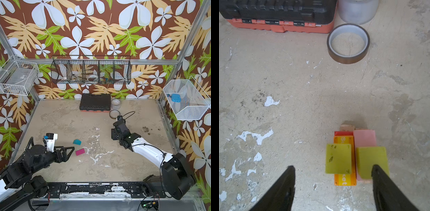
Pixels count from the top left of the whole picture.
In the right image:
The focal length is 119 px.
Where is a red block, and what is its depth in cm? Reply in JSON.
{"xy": [342, 133], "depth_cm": 18.4}
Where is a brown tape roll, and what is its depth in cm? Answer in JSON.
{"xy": [348, 43], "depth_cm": 27.1}
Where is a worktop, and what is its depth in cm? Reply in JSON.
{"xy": [420, 82], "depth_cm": 23.2}
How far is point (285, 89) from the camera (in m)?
0.25
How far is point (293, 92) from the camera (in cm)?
24.3
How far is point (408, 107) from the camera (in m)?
0.22
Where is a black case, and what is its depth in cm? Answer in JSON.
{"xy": [275, 11], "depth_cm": 24.4}
